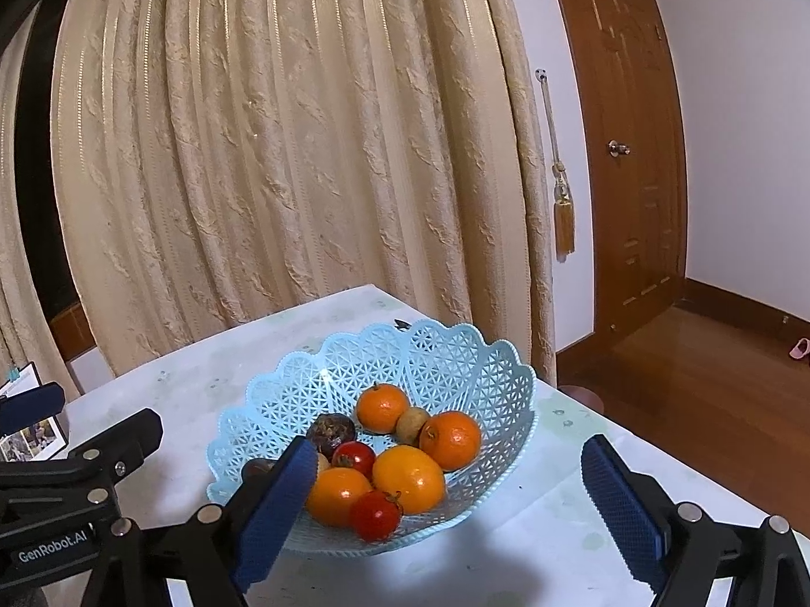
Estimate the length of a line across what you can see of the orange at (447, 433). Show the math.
True size ≈ 3.5 cm
Opposite edges: (430, 418), (473, 458)
Apparent size = sqrt((473 - 430)^2 + (458 - 418)^2) = 59 px
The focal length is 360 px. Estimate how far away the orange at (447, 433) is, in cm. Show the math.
Distance = focal length * true size / apparent size = 360 * 3.5 / 59 = 21.4 cm
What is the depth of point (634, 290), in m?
1.614
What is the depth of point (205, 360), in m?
0.443
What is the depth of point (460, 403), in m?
0.262
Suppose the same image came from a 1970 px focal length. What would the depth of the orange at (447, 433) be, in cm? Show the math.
Distance = focal length * true size / apparent size = 1970 * 3.5 / 59 = 116.9 cm
